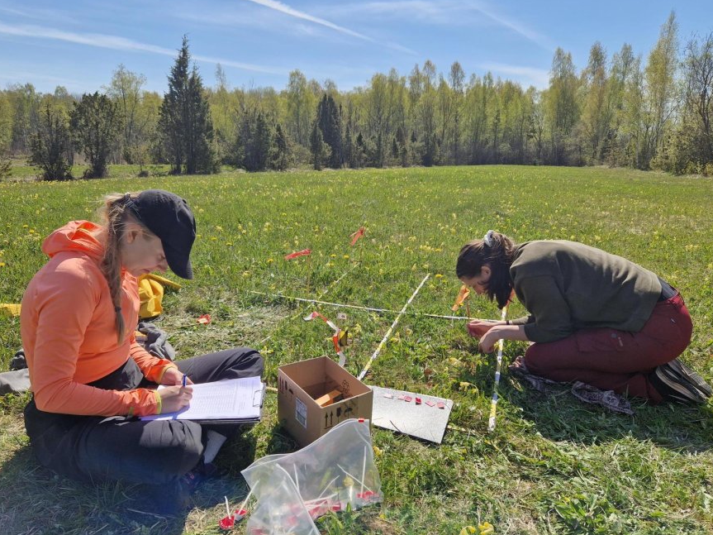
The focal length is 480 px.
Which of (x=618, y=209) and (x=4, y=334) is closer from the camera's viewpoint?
(x=4, y=334)

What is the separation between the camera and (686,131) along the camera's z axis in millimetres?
36012

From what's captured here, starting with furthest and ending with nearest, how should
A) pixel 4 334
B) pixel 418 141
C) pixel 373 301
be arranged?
pixel 418 141 → pixel 373 301 → pixel 4 334

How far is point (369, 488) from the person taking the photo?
8.39 feet

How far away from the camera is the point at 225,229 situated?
8889 millimetres

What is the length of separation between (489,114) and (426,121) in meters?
9.10

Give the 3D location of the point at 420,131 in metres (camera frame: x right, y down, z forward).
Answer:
(9.70, -20.71, 73.56)

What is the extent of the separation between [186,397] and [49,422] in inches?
28.0

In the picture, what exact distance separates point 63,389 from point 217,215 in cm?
816

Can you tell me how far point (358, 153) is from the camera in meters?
54.9

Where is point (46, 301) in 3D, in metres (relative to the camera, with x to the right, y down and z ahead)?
(-1.47, 0.16, 2.23)

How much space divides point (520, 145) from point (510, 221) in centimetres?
6050

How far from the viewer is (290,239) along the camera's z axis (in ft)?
27.0

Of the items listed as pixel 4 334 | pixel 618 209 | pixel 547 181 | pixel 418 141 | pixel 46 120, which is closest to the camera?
pixel 4 334

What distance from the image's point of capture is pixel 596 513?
2.55m

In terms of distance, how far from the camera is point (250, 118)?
44.0 meters

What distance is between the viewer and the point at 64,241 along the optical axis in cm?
239

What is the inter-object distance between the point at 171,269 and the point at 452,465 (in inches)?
80.0

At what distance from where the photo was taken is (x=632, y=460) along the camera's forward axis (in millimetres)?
2996

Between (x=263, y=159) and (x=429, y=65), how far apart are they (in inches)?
1634

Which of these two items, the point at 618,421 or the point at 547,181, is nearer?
the point at 618,421

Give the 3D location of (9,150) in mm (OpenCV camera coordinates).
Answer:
(-45076, -15134, 61338)

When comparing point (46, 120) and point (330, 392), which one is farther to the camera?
point (46, 120)
